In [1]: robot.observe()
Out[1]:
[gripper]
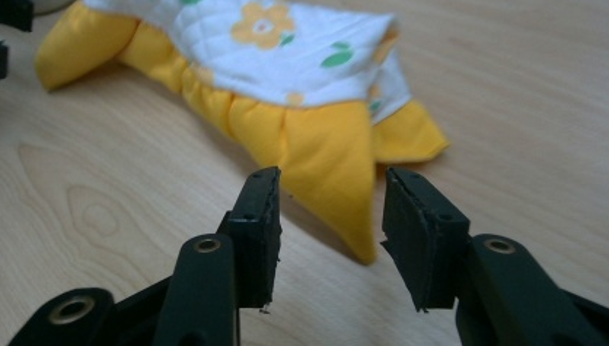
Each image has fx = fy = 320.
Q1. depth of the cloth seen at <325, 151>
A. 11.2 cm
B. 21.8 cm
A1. A

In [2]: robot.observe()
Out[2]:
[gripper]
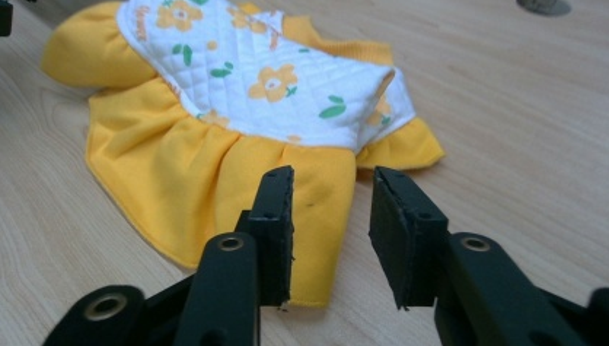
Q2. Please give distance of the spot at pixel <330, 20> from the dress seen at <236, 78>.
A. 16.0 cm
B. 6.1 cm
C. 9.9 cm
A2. A

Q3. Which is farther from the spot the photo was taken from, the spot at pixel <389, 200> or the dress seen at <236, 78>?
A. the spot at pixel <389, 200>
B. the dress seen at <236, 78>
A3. B

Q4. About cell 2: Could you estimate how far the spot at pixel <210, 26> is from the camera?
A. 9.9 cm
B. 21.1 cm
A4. B

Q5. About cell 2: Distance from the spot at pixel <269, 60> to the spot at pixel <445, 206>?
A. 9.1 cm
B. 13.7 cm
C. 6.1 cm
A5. B

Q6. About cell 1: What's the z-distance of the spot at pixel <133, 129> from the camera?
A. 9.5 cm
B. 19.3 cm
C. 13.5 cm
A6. B

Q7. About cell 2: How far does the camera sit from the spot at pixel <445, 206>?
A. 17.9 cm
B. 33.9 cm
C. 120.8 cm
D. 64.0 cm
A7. A

